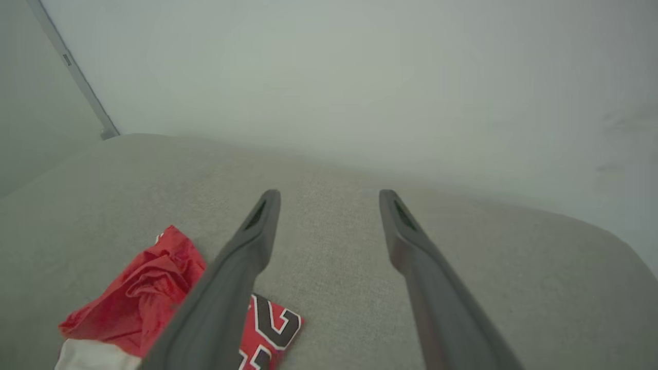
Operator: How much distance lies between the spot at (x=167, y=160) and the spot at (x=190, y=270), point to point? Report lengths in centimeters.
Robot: 32.6 cm
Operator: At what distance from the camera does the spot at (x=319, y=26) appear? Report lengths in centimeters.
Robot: I'd estimate 47.3 cm.
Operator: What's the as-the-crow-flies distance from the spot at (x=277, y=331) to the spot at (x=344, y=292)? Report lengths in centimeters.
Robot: Best guess: 8.5 cm.
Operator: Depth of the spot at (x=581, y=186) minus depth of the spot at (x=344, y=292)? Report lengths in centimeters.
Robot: That's about 17.8 cm.
